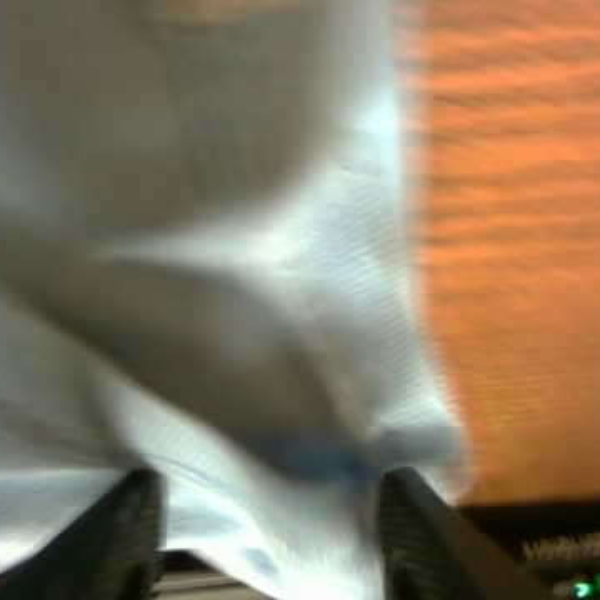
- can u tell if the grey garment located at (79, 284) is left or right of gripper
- left
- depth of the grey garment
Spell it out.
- one hundred thirty-seven millimetres
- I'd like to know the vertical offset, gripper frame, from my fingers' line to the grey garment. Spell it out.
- up by seventeen millimetres
